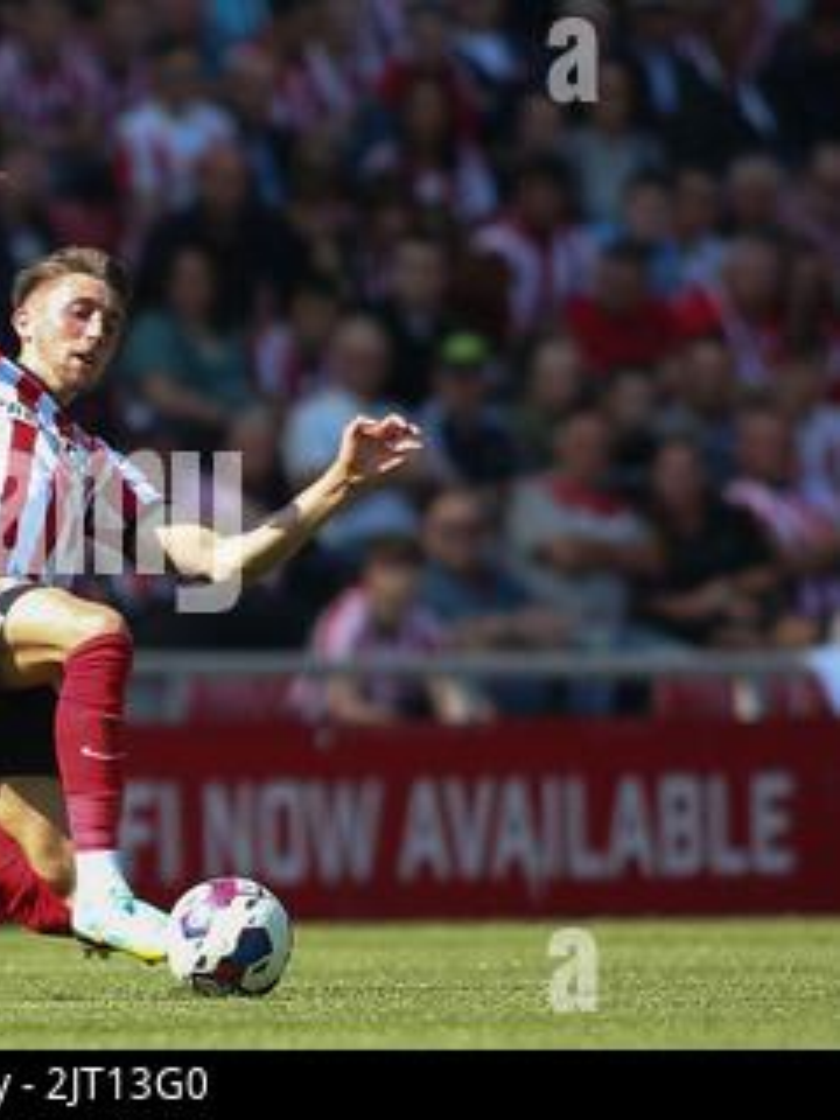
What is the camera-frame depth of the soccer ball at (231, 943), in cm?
923.4
